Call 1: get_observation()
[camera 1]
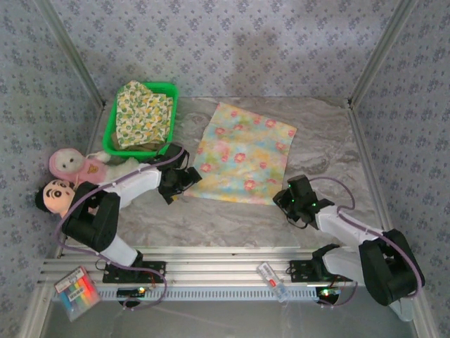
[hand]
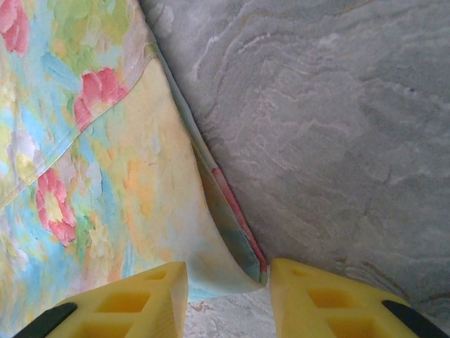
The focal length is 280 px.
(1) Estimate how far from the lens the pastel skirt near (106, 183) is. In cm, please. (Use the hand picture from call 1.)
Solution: The pastel skirt near (106, 183) sits about 13.2 cm away.
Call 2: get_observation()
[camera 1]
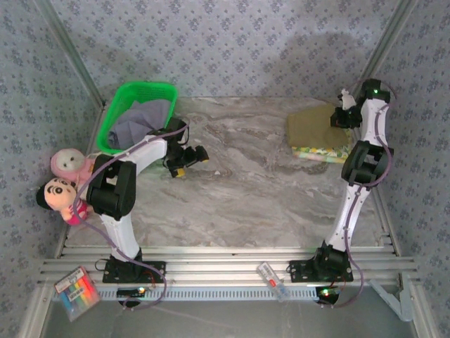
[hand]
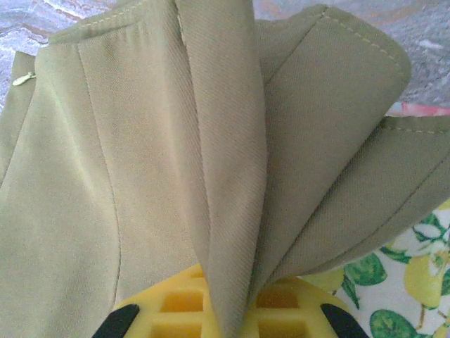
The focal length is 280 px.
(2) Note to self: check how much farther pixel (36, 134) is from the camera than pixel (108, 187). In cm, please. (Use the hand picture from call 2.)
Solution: 3.4 cm farther.
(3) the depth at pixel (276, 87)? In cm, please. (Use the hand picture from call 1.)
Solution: It's roughly 8.2 cm from the lens.
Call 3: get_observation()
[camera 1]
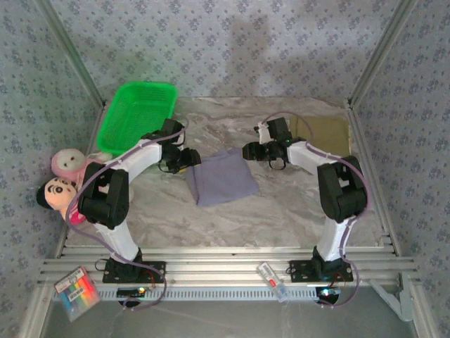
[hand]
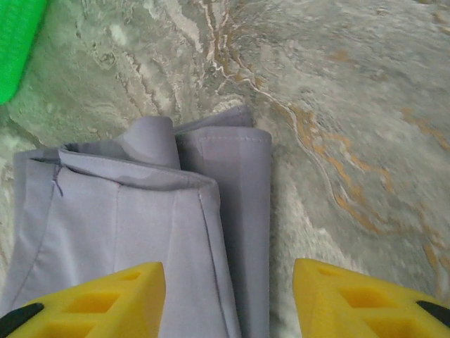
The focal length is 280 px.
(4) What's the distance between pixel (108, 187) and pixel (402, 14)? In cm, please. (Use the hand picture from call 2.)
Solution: I'd say 18.7 cm.
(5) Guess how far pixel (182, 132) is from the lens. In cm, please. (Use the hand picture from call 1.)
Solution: Around 9.8 cm.
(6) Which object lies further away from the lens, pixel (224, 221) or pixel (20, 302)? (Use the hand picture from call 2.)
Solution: Pixel (20, 302), by depth.
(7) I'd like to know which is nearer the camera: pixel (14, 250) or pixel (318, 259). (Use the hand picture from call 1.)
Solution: Pixel (318, 259), I think.
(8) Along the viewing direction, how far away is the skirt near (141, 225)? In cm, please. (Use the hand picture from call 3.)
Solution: Roughly 16.4 cm.
